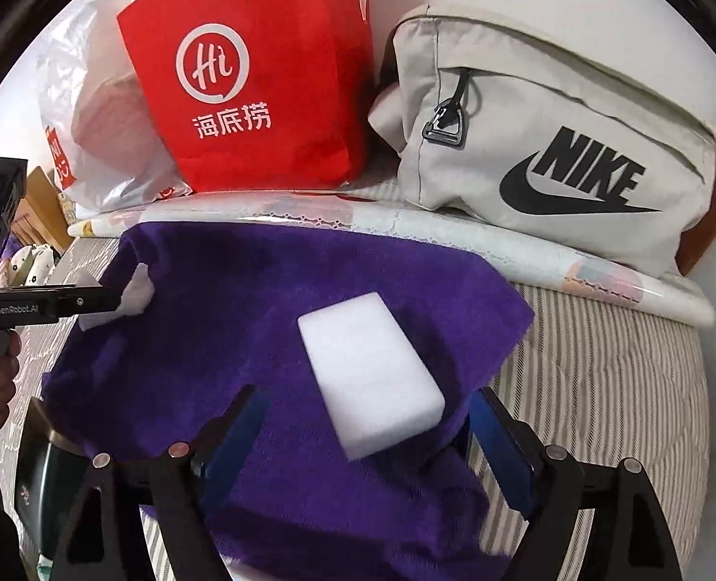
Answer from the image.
(1) In terms of depth, which comes first from the camera: pixel (419, 471) or the beige Nike bag at (555, 125)?
Solution: Pixel (419, 471).
(2) In terms of depth, which comes first from the camera: the towel at (264, 295) or the sponge at (368, 372)?
Solution: The sponge.
(3) In terms of depth, which comes first from the camera: pixel (430, 391) or pixel (477, 223)?
Solution: Pixel (430, 391).
(4) In terms of depth, which comes first from the camera: pixel (352, 164) or the striped quilt at (604, 392)?
Solution: The striped quilt at (604, 392).
(5) is pixel (344, 284) further away than 84 millimetres from cam
(Y/N)
Solution: Y.
(6) Verify: pixel (577, 274) has smaller depth from the camera than pixel (169, 305). (Y/N)
Solution: Y.
(7) dist the striped quilt at (604, 392) to pixel (352, 164)? Give it in millimetres. A rough figure will do.
Solution: 289 millimetres.
